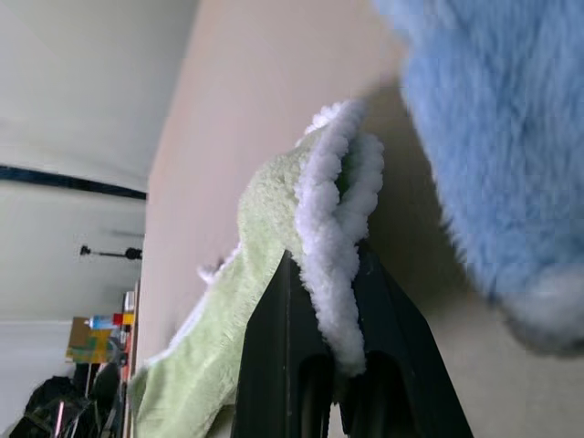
pixel 354,183–pixel 378,313 distance (meters): 0.033
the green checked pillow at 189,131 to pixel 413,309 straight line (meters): not in this picture
the white edging at 338,245 depth value (meters): 0.069
pixel 277,282 depth (from camera) (meters): 0.069
